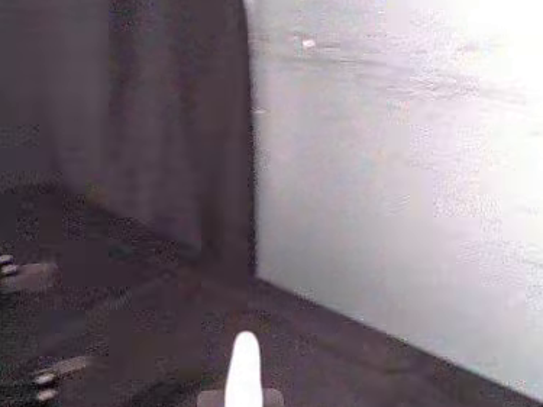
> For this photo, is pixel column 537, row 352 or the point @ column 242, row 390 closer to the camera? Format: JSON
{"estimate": "point @ column 242, row 390"}
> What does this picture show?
A blurry view of a dark surface with dark, curtain-like material on the left, a large pale area on the right, and a white, rounded, narrow object sticking up at the bottom.
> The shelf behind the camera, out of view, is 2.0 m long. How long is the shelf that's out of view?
The shelf is 2.0 m long.
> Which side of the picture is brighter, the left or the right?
The right side.
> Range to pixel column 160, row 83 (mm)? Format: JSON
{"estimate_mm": 818}
